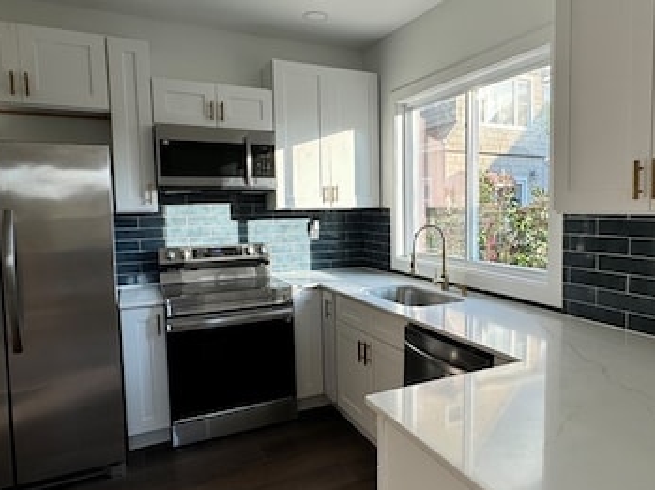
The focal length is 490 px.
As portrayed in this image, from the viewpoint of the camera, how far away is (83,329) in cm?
270

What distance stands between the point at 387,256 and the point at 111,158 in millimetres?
1869

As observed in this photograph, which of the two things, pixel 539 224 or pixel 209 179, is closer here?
pixel 539 224

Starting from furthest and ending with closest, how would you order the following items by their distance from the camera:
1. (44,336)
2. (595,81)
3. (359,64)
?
(359,64) > (44,336) > (595,81)

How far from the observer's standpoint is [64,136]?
3.27 m

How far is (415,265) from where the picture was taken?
3.29 m

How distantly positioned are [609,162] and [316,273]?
98.9 inches

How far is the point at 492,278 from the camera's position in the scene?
2.56 m

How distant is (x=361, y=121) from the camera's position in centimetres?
359

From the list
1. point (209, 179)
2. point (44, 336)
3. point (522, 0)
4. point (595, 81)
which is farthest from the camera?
point (209, 179)

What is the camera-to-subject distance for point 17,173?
2.54 m

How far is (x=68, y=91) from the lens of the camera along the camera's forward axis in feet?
9.71

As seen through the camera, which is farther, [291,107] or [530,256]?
[291,107]

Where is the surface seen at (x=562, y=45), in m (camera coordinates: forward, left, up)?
(1.60, -0.83, 0.70)

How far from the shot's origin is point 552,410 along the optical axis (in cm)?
115

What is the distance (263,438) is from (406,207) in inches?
68.7

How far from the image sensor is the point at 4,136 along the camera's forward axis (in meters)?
3.24

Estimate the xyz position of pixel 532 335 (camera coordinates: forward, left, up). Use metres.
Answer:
(1.82, -0.81, -0.35)

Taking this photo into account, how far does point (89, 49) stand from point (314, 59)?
1.48 m

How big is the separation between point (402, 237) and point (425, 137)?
721mm

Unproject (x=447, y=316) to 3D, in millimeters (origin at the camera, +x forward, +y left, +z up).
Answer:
(2183, -565, -324)

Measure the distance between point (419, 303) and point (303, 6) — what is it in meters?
1.93

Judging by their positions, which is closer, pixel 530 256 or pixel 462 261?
pixel 530 256
